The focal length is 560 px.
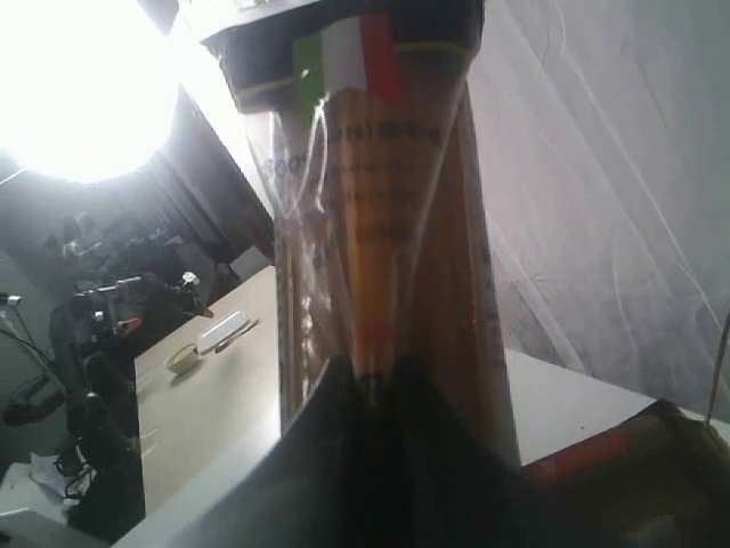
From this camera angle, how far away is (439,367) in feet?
0.396

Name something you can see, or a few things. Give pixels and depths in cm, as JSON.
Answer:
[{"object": "pack", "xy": [382, 228], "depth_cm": 11.3}]

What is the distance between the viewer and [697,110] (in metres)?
0.525

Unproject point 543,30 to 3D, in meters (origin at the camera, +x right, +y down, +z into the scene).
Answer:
(0.194, -0.238, 0.615)

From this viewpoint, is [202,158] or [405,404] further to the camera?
[202,158]

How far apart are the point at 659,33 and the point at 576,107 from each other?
13.6 centimetres

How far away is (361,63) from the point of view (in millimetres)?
116

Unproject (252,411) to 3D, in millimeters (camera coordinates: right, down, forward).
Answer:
(-259, 376, 1309)

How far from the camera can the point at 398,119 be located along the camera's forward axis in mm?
116

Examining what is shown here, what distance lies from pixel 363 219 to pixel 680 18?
503mm

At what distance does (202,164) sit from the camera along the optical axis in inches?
124.19

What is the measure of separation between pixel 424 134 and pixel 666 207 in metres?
0.595

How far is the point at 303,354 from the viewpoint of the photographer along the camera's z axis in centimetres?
12.3

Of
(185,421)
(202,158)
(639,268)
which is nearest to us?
(639,268)

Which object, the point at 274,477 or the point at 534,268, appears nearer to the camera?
the point at 274,477

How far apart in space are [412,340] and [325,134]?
47 mm

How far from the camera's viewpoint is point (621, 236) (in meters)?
0.708

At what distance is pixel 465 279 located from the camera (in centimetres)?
12.6
